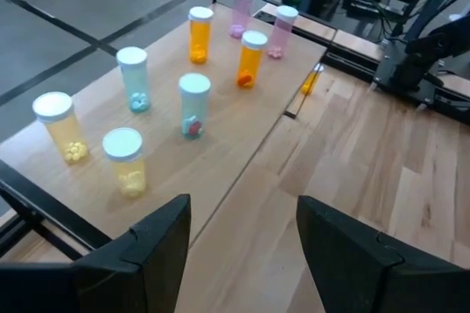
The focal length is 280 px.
Query: If I wanted my jaws lined up with the white cap at column 122, row 141, how far would I slide sideways? (Unit: inches)
Result: left: 3.1
Query: What's the distance from the claw tips to the pink bottle at column 286, row 13? (Unit: inches) Just the number.
Result: 12.4
Query: Say the move that gets the fingers lined up with the yellow medicine bottle at column 52, row 104. (Unit: inches)
Result: left: 5.4 and up: 0.9
